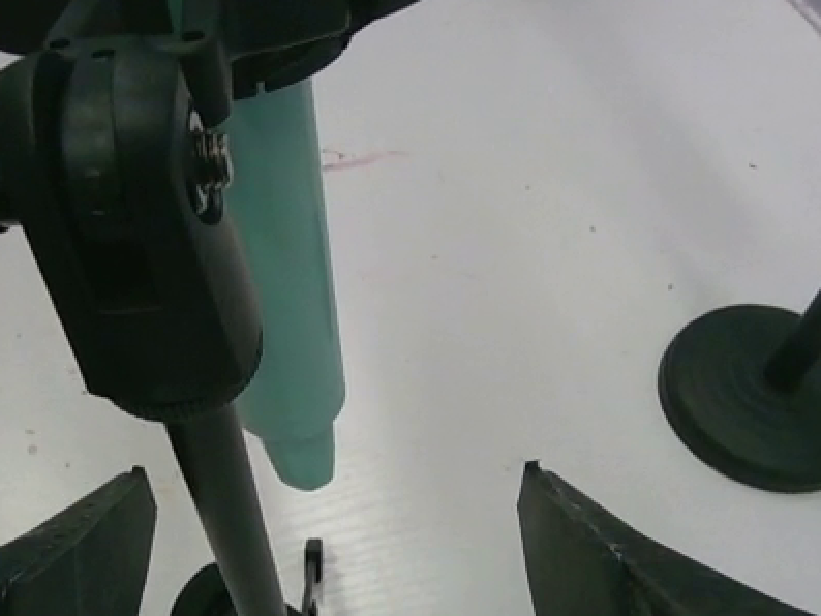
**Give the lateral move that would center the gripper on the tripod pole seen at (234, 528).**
0.016 m left

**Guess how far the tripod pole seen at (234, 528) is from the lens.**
0.137 m

